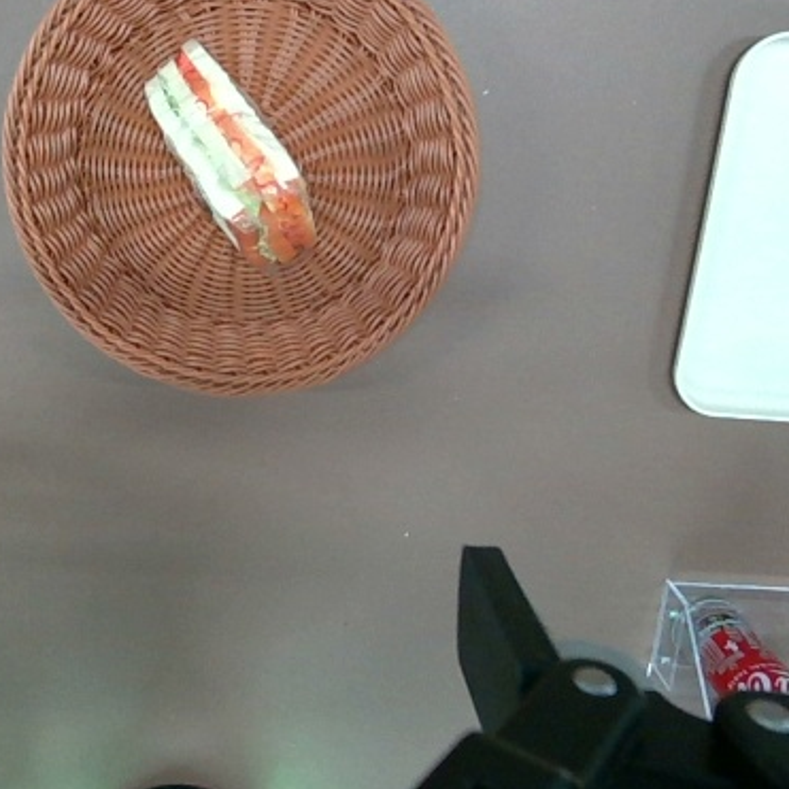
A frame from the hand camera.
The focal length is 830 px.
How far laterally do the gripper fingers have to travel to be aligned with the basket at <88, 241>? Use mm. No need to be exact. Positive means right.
-117
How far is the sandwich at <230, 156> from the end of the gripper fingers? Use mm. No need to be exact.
314
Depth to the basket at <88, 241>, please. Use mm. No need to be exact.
554
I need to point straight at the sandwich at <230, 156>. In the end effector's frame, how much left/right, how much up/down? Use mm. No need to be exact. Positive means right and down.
(-15, -78)
